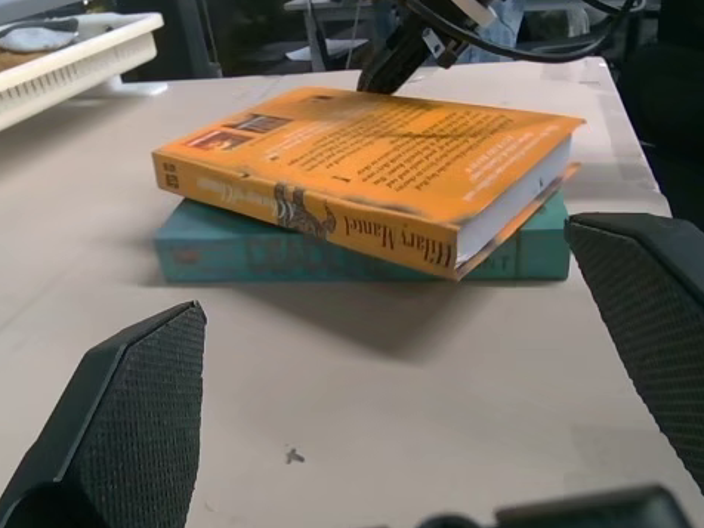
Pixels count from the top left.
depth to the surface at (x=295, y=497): 9 inches
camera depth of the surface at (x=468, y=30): 15 inches
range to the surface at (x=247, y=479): 9 inches
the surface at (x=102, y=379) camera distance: 3 inches
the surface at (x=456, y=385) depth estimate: 11 inches
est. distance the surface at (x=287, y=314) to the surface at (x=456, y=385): 4 inches
